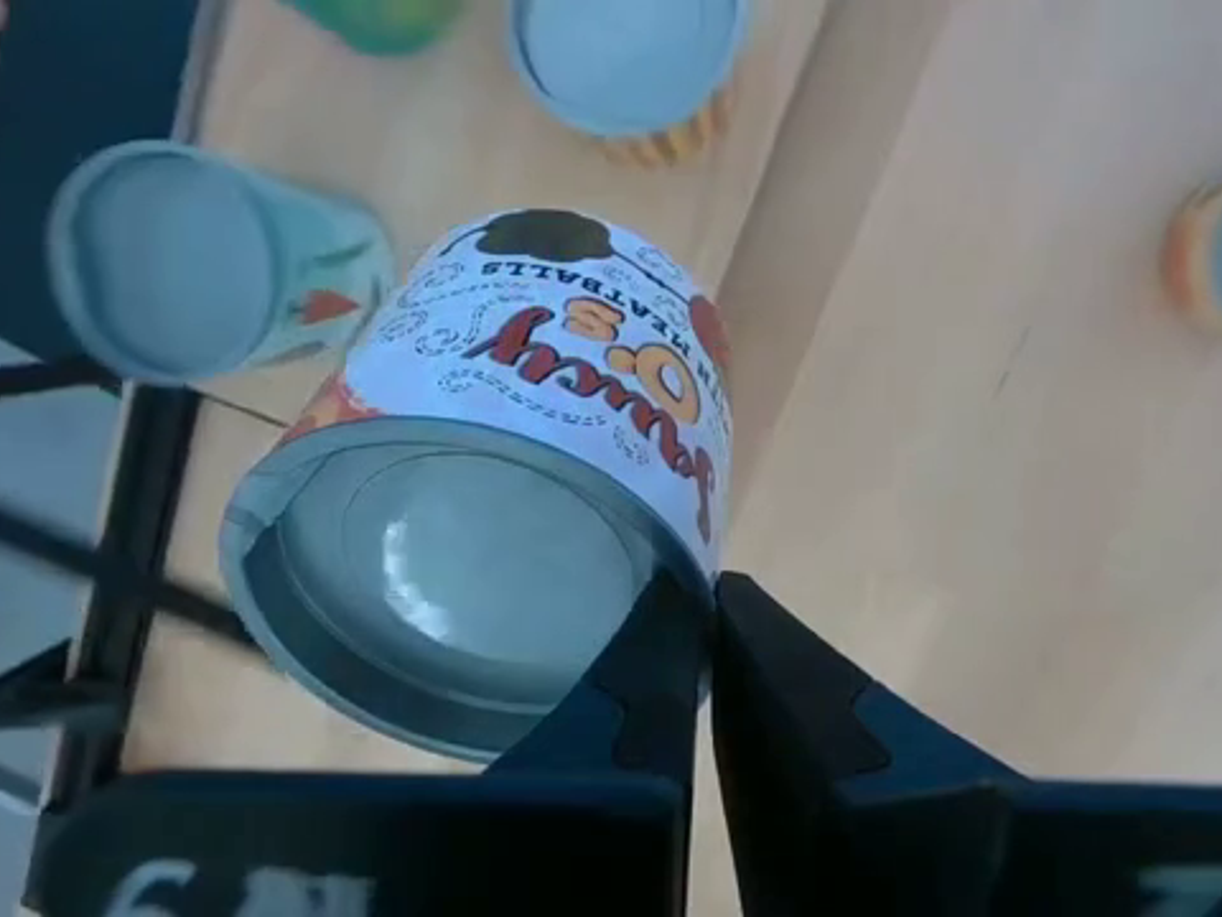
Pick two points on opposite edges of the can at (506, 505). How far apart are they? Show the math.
True size ≈ 8.4 cm
Opposite edges: (341, 709), (689, 280)
Apparent size = √((689 − 341)² + (709 − 280)²) = 552 px
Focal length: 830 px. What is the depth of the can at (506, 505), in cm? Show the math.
Distance from the camera = focal length × true size ÷ apparent size = 830 × 8.4 ÷ 552 = 12.6 cm
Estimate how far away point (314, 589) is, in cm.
12.3
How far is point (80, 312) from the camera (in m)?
0.231
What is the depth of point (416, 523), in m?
0.125
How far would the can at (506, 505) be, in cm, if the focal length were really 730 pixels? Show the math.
Distance from the camera = focal length × true size ÷ apparent size = 730 × 8.4 ÷ 552 = 11.1 cm
